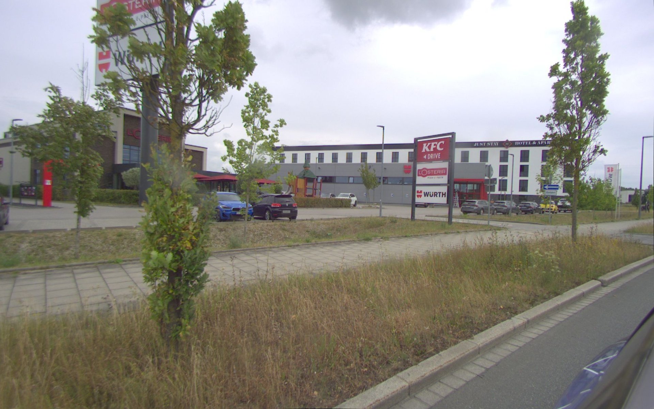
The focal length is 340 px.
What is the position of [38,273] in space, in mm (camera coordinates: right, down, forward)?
(-4602, 1133, 5476)

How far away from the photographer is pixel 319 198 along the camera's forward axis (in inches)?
1374

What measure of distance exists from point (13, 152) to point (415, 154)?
16122 millimetres

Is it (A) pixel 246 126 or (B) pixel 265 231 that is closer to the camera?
(A) pixel 246 126

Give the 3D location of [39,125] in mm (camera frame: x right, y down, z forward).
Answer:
(-7854, -2002, 9365)

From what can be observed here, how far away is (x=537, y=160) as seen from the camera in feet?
242

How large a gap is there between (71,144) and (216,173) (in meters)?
14.4

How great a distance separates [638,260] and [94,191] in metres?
36.2

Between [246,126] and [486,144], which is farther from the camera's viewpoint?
[486,144]

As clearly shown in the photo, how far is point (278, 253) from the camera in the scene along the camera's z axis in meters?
7.79

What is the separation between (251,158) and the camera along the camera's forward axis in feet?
42.5

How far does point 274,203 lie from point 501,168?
7269 cm

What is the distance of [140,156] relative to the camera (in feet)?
86.4

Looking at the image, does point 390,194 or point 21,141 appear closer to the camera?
point 21,141

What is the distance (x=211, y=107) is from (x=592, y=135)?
406 inches

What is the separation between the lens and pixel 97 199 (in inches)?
1209

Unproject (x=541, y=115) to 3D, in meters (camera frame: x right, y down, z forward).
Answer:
(6.69, -2.50, 10.32)

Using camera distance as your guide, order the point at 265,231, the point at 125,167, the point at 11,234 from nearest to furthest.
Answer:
the point at 11,234 → the point at 265,231 → the point at 125,167

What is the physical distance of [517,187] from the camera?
75.0 m

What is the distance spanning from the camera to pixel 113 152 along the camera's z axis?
35427 millimetres

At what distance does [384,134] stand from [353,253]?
1569 cm

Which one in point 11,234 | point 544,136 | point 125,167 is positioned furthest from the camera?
point 125,167

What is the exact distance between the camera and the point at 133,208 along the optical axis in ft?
79.5
